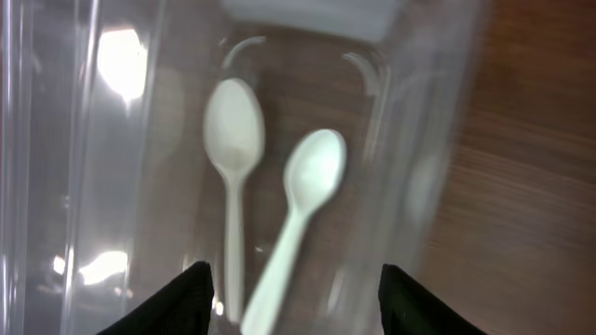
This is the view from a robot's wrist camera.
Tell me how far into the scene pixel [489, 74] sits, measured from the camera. 18.5 cm.
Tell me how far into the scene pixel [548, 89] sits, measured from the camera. 18.3 cm.
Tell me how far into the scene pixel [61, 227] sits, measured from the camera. 23.0 cm.
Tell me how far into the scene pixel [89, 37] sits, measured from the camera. 20.7 cm.
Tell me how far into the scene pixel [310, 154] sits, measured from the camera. 19.8 cm.
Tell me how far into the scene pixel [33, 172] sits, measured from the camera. 22.7 cm.
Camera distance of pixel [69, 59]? 21.1 cm.
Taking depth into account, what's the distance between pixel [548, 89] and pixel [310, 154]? 15.1 cm.
